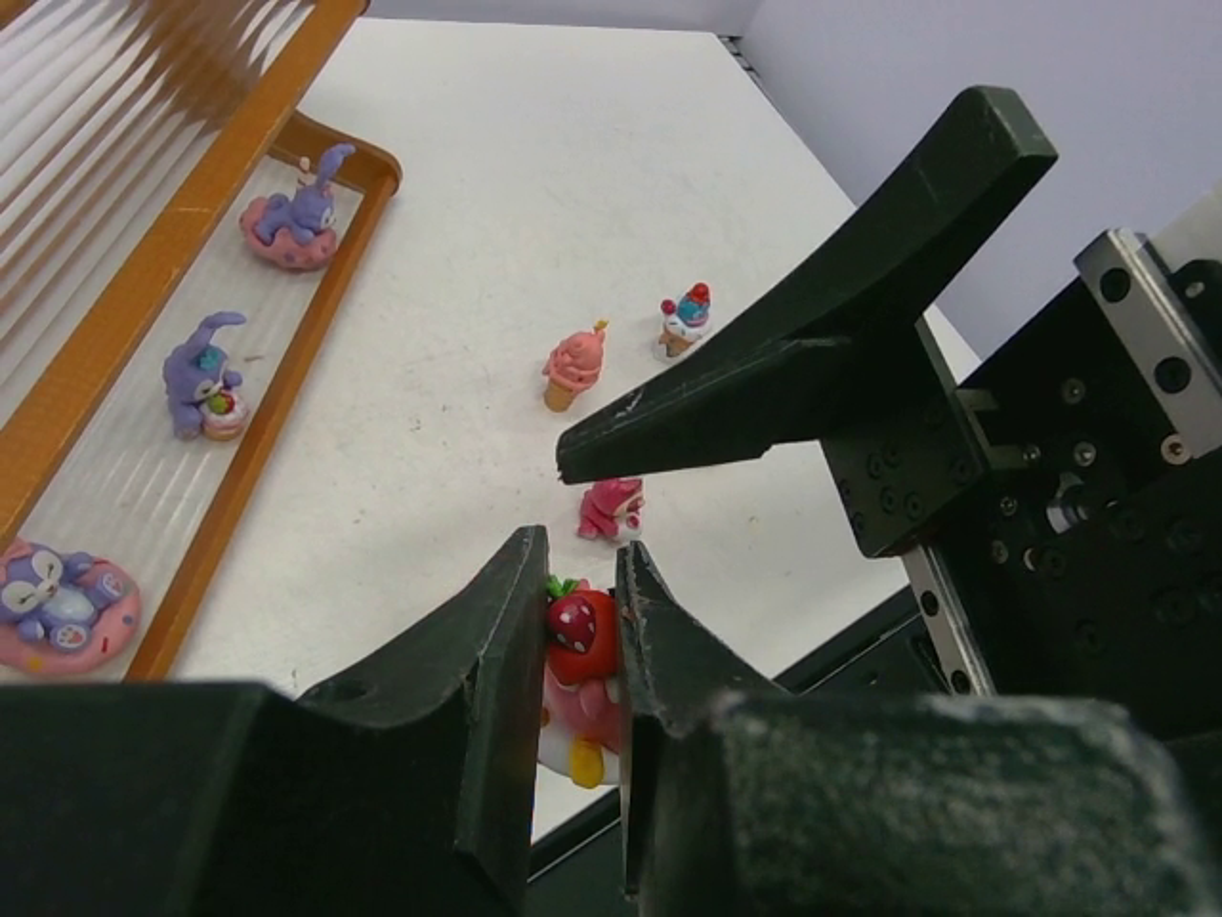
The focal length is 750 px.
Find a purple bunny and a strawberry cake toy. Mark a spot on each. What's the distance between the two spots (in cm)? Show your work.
Purple bunny: at (197, 373), depth ≈ 40.8 cm
Strawberry cake toy: at (579, 726), depth ≈ 14.7 cm
Gap in the image plane ≈ 24.2 cm
Depth gap = 40.8 − 14.7 = 26.1 cm
Total distance = √(gap in the image plane² + depth gap²) = √(24.2² + 26.1²) = 35.6 cm
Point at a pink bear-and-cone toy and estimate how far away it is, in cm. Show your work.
Position in the image: (575, 363)
Opposite edges: (557, 345), (595, 383)
Size in the image = √((595 − 557)² + (383 − 345)²) = 54 px
True size ≈ 3.7 cm
Depth = focal length × true size ÷ size in the image = 750 × 3.7 ÷ 54 = 51.4 cm
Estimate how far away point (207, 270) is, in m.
0.505
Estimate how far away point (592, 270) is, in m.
0.658
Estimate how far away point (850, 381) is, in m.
0.178
